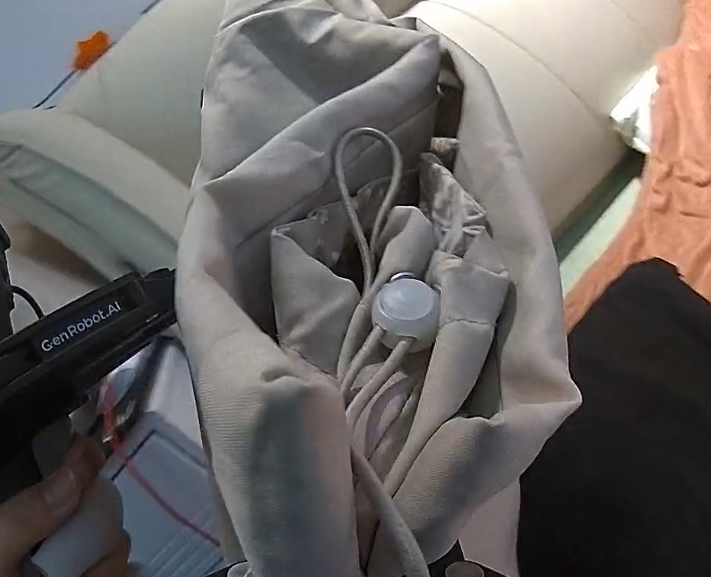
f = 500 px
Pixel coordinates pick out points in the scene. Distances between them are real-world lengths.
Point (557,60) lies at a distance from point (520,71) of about 8.6 cm.
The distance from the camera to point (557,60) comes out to 76.7 cm.
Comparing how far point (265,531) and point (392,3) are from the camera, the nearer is point (265,531).
